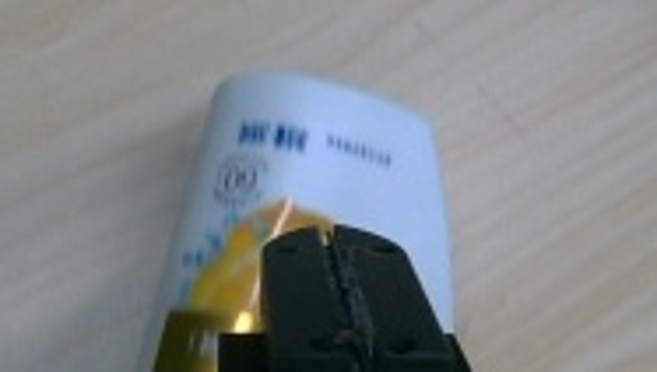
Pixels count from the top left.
Going straight from the tube at (324, 145) to point (469, 261) covers five centimetres.
Between point (194, 268) and point (549, 187), the one that comes first in depth is point (194, 268).
The actual distance between point (194, 268) and point (303, 307) is close to six centimetres.
As far as I can tell, point (630, 363) is eighteen centimetres from the camera.
The distance from point (549, 187) to point (630, 363) is five centimetres.
